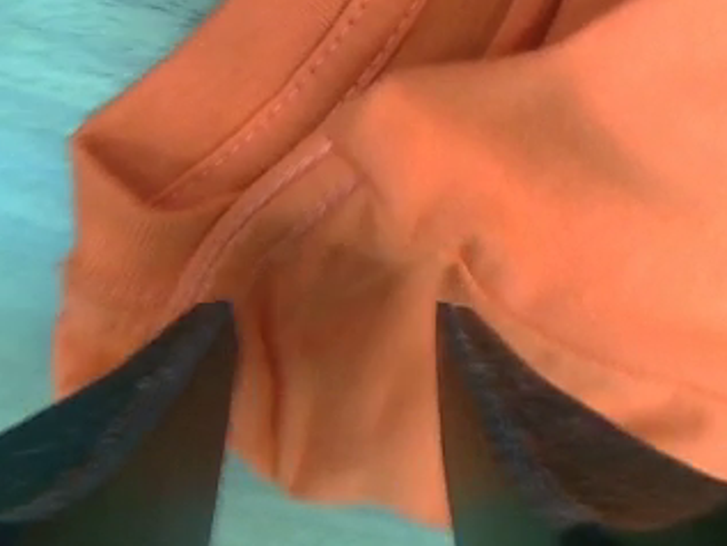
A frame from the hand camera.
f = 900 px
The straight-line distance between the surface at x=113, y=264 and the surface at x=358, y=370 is 1.9 inches.
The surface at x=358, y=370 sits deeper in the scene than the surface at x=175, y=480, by 2.3 inches.
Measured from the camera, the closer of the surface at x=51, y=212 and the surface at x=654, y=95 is the surface at x=654, y=95.
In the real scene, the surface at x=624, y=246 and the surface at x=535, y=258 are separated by 0.6 inches, point to point.
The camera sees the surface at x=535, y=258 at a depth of 6.2 inches.
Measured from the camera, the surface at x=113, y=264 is 6.2 inches away.
